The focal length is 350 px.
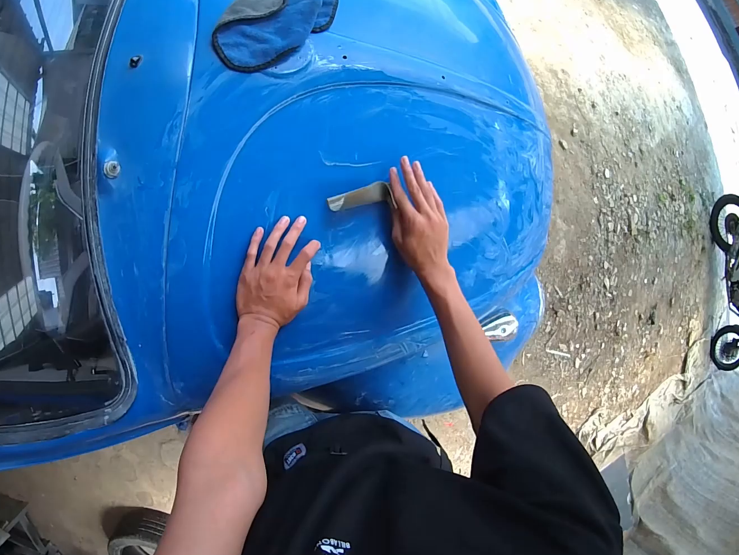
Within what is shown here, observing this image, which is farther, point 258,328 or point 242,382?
point 258,328

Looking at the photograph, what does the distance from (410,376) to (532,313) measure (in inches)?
16.63

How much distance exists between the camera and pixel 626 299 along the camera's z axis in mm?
1796

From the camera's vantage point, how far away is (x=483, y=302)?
2.230ft

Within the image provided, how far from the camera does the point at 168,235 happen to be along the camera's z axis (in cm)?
40.3

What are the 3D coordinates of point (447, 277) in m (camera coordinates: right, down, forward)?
(0.115, 0.000, 0.501)

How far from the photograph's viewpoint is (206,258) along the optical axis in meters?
0.430

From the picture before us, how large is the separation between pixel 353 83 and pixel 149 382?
557 millimetres

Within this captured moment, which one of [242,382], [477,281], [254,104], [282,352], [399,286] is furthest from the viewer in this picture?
[477,281]

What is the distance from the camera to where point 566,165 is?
1.639 meters

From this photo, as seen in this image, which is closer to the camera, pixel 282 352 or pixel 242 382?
pixel 242 382

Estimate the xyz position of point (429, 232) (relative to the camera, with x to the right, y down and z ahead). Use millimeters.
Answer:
(86, -64, 484)

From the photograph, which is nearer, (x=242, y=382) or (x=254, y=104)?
(x=242, y=382)

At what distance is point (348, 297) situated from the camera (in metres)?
0.531

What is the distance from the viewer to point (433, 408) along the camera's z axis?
2.706ft

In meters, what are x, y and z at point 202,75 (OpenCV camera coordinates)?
(-0.226, -0.285, 0.379)

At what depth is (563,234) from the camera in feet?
5.456

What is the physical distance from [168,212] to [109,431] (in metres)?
0.332

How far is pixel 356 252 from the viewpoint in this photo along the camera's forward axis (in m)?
0.516

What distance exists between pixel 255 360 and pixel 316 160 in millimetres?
283

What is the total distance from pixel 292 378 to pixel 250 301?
164 millimetres

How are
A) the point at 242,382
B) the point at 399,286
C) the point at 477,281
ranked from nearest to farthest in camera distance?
the point at 242,382 → the point at 399,286 → the point at 477,281

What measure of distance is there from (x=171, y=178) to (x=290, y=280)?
0.217 m
